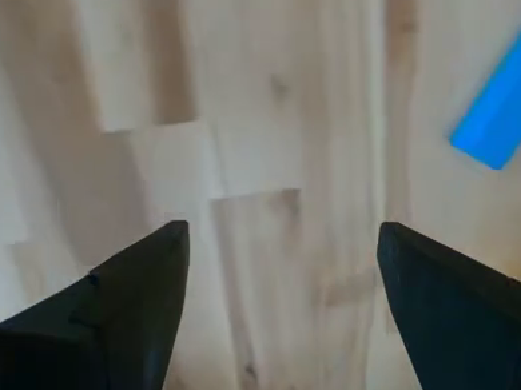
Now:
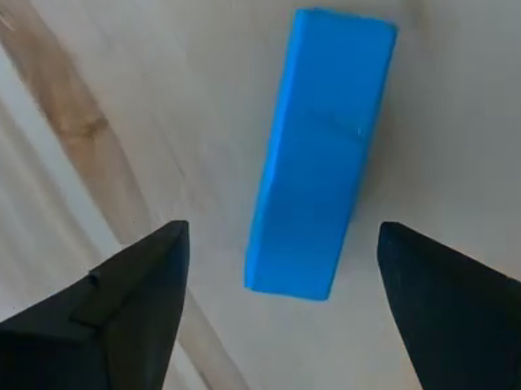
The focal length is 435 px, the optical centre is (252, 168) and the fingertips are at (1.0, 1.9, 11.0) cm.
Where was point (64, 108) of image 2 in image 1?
[397, 8]
